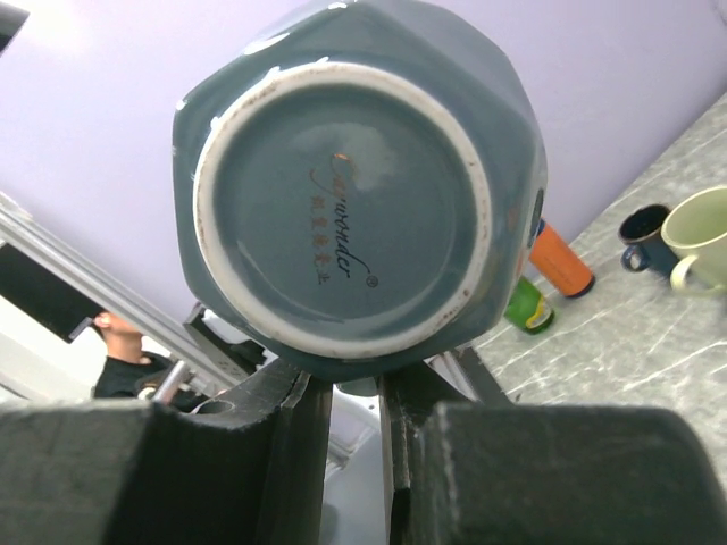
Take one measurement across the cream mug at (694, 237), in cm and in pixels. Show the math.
True size ≈ 11.7 cm
Endpoints: (694, 195), (694, 294)
Apparent size = 294 - 195 = 99 px
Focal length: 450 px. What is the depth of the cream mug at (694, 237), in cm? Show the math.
Depth = focal length · true size / apparent size = 450 · 11.7 / 99 = 53.2 cm
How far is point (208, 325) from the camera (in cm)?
51.2
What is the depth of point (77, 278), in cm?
71.2
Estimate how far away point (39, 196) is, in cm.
70.0
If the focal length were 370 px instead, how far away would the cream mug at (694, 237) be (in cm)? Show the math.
Depth = focal length · true size / apparent size = 370 · 11.7 / 99 = 43.7 cm
